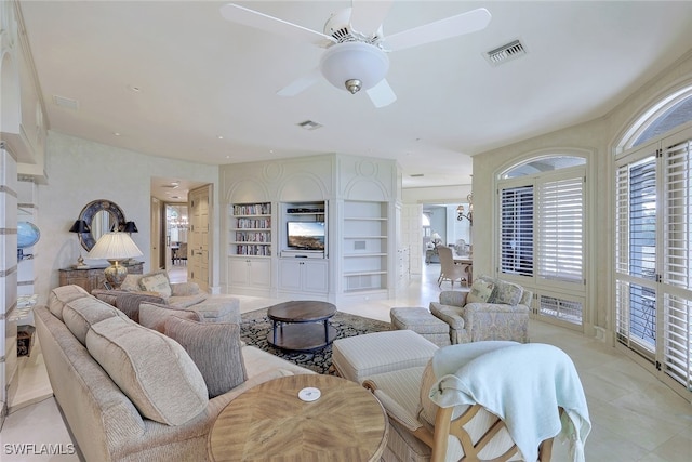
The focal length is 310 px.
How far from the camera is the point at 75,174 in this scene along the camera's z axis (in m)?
4.93

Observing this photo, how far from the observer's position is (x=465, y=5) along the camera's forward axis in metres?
2.03

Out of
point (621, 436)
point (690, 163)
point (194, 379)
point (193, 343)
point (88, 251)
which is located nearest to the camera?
point (194, 379)

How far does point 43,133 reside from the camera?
156 inches

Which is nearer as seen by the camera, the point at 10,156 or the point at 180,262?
the point at 10,156

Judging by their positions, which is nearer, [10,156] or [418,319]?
[10,156]

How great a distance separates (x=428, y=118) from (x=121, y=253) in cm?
398

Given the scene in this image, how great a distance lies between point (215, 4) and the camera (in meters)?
2.02

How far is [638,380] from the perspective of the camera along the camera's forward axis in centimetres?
287

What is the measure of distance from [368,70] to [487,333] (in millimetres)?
2976

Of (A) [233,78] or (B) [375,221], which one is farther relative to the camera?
(B) [375,221]

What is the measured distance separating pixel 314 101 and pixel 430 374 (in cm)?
309

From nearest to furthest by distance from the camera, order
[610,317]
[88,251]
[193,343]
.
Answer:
1. [193,343]
2. [610,317]
3. [88,251]

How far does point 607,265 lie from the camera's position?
3.87 metres

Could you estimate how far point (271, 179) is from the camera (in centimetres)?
648

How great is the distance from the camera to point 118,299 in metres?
2.34

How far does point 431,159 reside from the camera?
20.7 feet

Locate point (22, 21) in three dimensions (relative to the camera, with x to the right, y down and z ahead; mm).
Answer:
(-2320, -1502, 2211)

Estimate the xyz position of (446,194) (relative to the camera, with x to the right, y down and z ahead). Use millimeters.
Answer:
(3081, -1132, 9508)

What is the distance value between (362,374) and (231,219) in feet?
18.6

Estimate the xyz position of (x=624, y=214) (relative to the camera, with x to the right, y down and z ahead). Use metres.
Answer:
(3.21, -0.19, 3.56)

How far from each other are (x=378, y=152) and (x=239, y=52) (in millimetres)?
3565

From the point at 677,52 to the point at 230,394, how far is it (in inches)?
164
